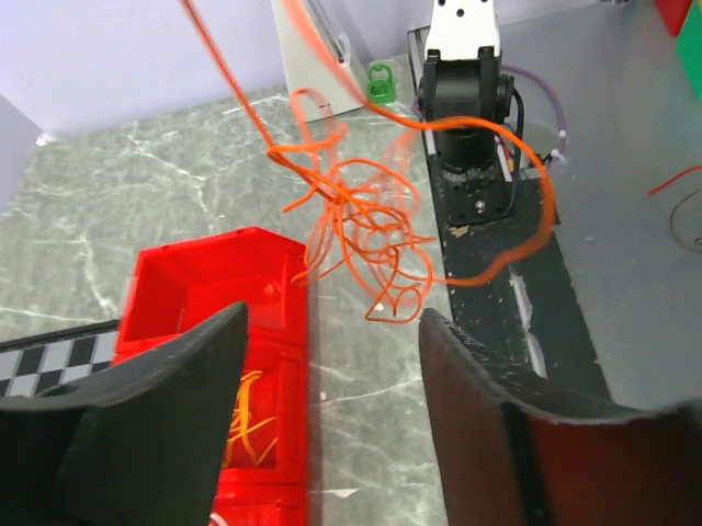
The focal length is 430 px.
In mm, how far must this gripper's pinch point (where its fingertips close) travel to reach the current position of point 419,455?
275

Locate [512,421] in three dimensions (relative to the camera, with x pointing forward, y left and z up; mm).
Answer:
(64, -25, -23)

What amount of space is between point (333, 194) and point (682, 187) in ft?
1.24

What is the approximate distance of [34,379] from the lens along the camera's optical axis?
491mm

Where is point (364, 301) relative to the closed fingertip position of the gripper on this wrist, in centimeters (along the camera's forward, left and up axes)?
(31.1, -2.2, -2.1)

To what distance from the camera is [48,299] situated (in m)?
0.58

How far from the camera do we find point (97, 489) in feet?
0.21

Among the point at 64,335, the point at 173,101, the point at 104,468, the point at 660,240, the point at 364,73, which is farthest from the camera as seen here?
the point at 173,101

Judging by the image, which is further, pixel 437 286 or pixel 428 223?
pixel 428 223

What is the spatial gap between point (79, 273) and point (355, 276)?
39.9 cm

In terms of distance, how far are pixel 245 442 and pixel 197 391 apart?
339mm

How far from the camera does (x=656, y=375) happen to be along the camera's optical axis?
0.35 m

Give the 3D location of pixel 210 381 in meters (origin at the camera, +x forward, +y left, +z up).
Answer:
(0.110, 0.036, -0.030)

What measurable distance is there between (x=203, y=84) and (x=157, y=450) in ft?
2.55

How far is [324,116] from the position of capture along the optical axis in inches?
24.62

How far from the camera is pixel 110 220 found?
63.2cm

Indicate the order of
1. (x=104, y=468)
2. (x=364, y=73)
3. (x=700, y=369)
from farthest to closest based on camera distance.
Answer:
(x=364, y=73), (x=700, y=369), (x=104, y=468)

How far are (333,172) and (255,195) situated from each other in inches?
4.43

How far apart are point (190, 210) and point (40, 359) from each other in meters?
0.26

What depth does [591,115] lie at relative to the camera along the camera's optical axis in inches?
19.98

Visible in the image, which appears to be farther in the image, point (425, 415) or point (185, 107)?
point (185, 107)

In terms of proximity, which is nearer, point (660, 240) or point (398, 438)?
point (398, 438)

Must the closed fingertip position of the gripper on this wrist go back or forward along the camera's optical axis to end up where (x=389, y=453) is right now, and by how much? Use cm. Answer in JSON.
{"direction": "forward", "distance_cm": 23.0}

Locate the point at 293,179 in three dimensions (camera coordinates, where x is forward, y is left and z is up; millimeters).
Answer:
(582, 76, 117)

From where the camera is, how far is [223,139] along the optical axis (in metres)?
0.66

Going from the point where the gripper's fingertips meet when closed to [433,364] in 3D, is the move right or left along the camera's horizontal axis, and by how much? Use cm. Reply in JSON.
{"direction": "right", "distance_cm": 3.0}

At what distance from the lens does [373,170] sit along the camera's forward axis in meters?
0.55
